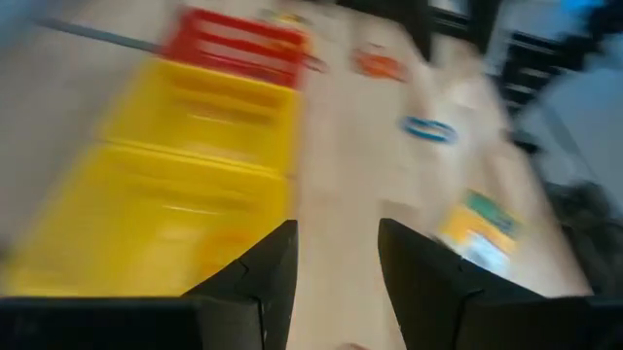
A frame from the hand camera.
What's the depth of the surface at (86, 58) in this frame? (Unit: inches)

14.4 inches.

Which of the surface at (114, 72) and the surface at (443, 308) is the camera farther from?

The surface at (114, 72).

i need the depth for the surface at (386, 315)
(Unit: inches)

10.5 inches.

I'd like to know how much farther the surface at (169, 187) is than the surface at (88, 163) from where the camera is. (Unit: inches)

1.4 inches.

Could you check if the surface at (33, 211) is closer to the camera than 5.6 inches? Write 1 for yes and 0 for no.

0

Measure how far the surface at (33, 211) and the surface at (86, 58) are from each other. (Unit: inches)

8.1 inches.

